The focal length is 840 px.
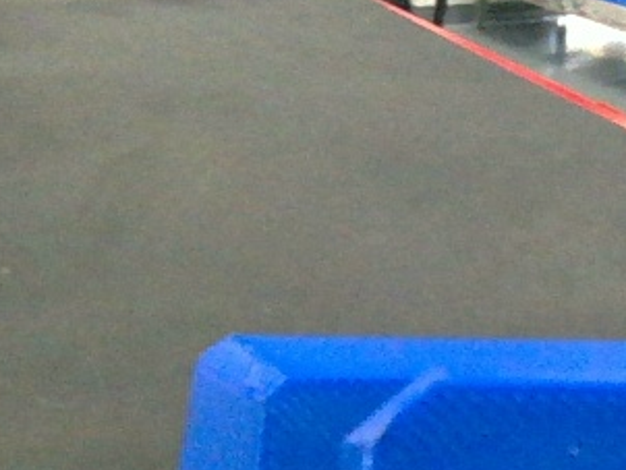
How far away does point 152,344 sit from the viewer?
0.500m

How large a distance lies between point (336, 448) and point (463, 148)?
768mm

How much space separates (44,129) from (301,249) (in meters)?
0.350

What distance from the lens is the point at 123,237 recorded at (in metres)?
0.632

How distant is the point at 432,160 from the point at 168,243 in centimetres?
28.2

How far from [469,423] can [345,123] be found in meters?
0.820

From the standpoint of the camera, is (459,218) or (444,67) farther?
(444,67)

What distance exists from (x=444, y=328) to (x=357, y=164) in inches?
11.15

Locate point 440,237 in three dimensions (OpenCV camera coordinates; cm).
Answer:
(9.8, 0.2, 64.0)

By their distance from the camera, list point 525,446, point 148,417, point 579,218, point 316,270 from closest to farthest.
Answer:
point 525,446
point 148,417
point 316,270
point 579,218

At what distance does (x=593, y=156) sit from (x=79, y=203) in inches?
18.79

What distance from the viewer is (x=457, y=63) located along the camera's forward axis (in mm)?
1089

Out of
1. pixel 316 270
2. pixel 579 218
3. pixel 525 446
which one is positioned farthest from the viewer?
pixel 579 218

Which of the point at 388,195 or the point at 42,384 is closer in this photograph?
the point at 42,384

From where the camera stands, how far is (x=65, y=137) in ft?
2.687

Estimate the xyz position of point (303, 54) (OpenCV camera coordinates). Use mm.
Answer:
(-10, -229, 1100)

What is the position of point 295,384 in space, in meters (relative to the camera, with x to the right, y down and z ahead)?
(-0.002, 0.013, 0.073)

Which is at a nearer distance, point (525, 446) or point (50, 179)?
point (525, 446)

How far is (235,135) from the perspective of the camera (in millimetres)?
832

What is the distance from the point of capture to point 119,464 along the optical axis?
0.406 m

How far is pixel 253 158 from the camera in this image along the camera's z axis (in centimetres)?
78.1

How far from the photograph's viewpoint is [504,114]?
36.04 inches

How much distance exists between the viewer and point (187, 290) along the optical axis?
56.1cm
